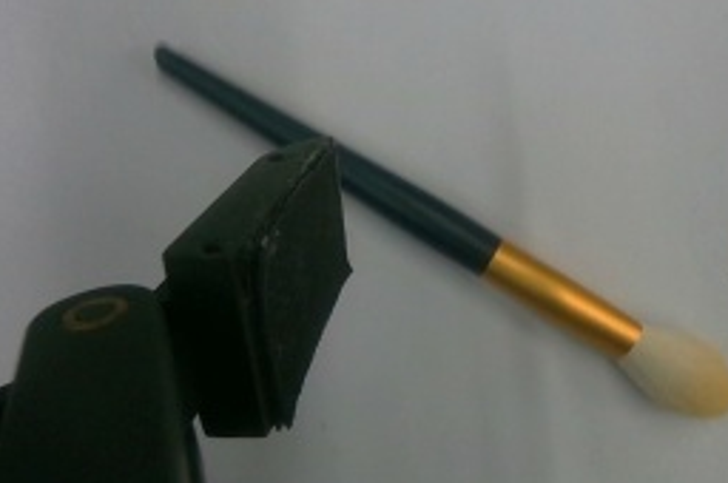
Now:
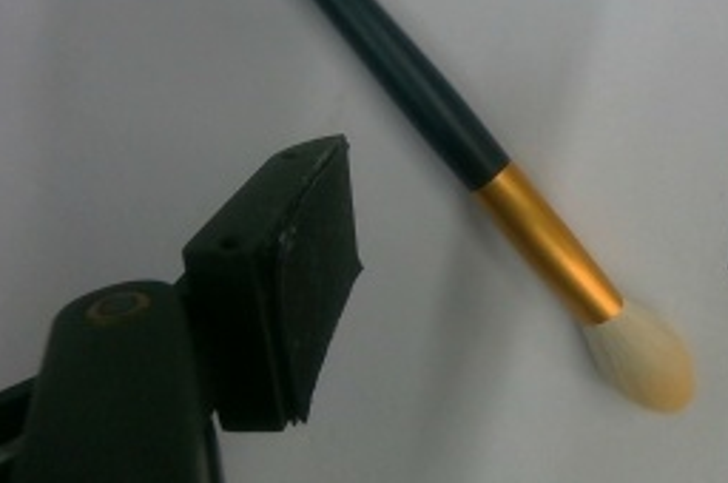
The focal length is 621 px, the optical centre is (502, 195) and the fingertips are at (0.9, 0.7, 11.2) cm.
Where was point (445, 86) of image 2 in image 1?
[427, 197]
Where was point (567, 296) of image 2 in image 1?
[590, 337]
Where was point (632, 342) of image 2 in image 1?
[664, 358]
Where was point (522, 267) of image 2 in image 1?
[541, 324]
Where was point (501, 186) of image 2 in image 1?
[502, 262]
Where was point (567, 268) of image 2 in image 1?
[581, 311]
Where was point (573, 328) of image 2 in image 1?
[606, 364]
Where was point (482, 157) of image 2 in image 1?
[477, 243]
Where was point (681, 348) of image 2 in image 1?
[709, 348]
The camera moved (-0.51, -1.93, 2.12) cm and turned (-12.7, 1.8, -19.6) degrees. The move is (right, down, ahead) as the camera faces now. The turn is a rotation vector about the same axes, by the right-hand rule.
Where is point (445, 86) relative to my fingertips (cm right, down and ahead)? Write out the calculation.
Match in image 1: (427, 197)
Lens distortion: small
With the camera's turn undone = (427, 197) rotated by (12.7, -1.8, 19.6) degrees = (433, 30)
Parallax in y = 30 - 86 = -56 px
Pixels from centre = 30 - 195 = -165 px
Depth = (focal length × move down - pixels from centre × move ahead) / parallax = (621 × (-1.93) - (-165) × 2.12) / (-56) = (-1198.53 - (-349.8)) / (-56) = -848.73 / (-56) = 15.2 cm
Right of the camera = (x - centre x) × depth / focal length = (445 - 502) × 15.2 / 621 = -1.4 cm
Down from the camera = (y - centre y) × depth / focal length = (86 - 195) × 15.2 / 621 = -2.7 cm
From the fingertips = (right, down, depth) - fingertips = (-1.4, -2.7, 15.2) - (0.9, 0.7, 11.2) = (-2.3, -3.4, 4.0) cm
Would closing now pinch that exact spot? no
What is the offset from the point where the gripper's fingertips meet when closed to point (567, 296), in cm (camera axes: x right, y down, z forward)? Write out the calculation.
Match in image 1: (590, 337)
Lens distortion: small
With the camera's turn undone = (590, 337) rotated by (12.7, -1.8, 19.6) degrees = (540, 216)
Parallax in y = 216 - 296 = -80 px
Pixels from centre = 216 - 195 = 21 px
Depth = (focal length × move down - pixels from centre × move ahead) / parallax = (621 × (-1.93) - 21 × 2.12) / (-80) = (-1198.53 - 44.52) / (-80) = -1243.05 / (-80) = 15.5 cm
Right of the camera = (x - centre x) × depth / focal length = (567 - 502) × 15.5 / 621 = 1.6 cm
Down from the camera = (y - centre y) × depth / focal length = (296 - 195) × 15.5 / 621 = 2.5 cm
From the fingertips = (right, down, depth) - fingertips = (1.6, 2.5, 15.5) - (0.9, 0.7, 11.2) = (0.7, 1.8, 4.3) cm
Would closing now pinch that exact spot? no
